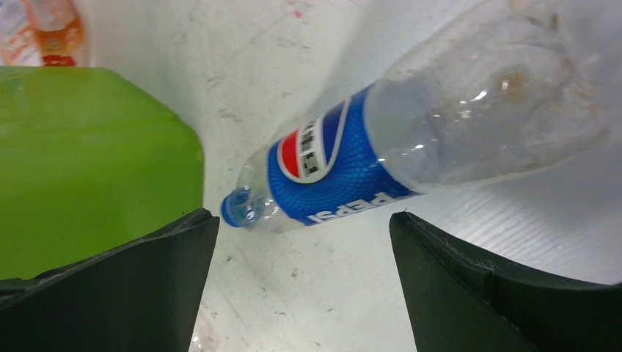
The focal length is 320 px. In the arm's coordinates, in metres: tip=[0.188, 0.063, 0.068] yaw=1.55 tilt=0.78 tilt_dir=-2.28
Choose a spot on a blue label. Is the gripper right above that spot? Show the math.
Blue label: pixel (331, 182)
Where the gripper would land: (320, 202)
Offset right in the picture ≈ 0.008 m
Offset up in the picture ≈ 0.013 m
Picture right, in the arm's axes = (cos(yaw), sin(yaw)) = (cos(1.55), sin(1.55)) = (0.021, 1.000)
Picture up, in the arm's axes = (-sin(yaw), cos(yaw)) = (-1.000, 0.021)
Move = offset right × picture right + offset up × picture up = 0.008 × (0.021, 1.000) + 0.013 × (-1.000, 0.021) = (-0.013, 0.008) m
Goal = tip + move = (0.188, 0.063) + (-0.013, 0.008) = (0.175, 0.071) m
Length of the move = √((-0.013)² + 0.008²) = 0.015 m
Lined up (within 0.02 m)? 0.015 < 0.02, so yes
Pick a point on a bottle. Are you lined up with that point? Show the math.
Bottle: pixel (480, 111)
Where the gripper would land: (320, 202)
Offset right in the picture ≈ 0.058 m
Offset up in the picture ≈ 0.047 m
Picture right, in the arm's axes = (cos(yaw), sin(yaw)) = (cos(1.55), sin(1.55)) = (0.021, 1.000)
Picture up, in the arm's axes = (-sin(yaw), cos(yaw)) = (-1.000, 0.021)
Move = offset right × picture right + offset up × picture up = 0.058 × (0.021, 1.000) + 0.047 × (-1.000, 0.021) = (-0.046, 0.059) m
Goal = tip + move = (0.188, 0.063) + (-0.046, 0.059) = (0.142, 0.122) m
Length of the move = √((-0.046)² + 0.059²) = 0.075 m
Lined up (within 0.02 m)? 0.075 ≥ 0.02, so no
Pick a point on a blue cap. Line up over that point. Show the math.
Blue cap: pixel (225, 209)
Where the gripper would land: (320, 202)
Offset right in the picture ≈ -0.103 m
Offset up in the picture ≈ -0.048 m
Picture right, in the arm's axes = (cos(yaw), sin(yaw)) = (cos(1.55), sin(1.55)) = (0.021, 1.000)
Picture up, in the arm's axes = (-sin(yaw), cos(yaw)) = (-1.000, 0.021)
Move = offset right × picture right + offset up × picture up = -0.103 × (0.021, 1.000) + (-0.048) × (-1.000, 0.021) = (0.046, -0.104) m
Goal = tip + move = (0.188, 0.063) + (0.046, -0.104) = (0.234, -0.041) m
Length of the move = √(0.046² + (-0.104)²) = 0.114 m
Lined up to begin with (within 0.02 m)? 0.114 ≥ 0.02, so no
